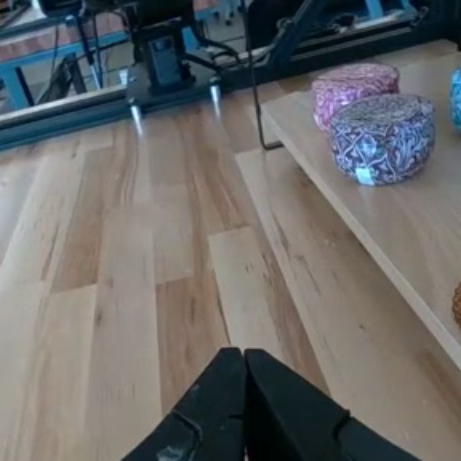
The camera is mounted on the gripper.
breadth of the purple holder near (381,127): 60 mm
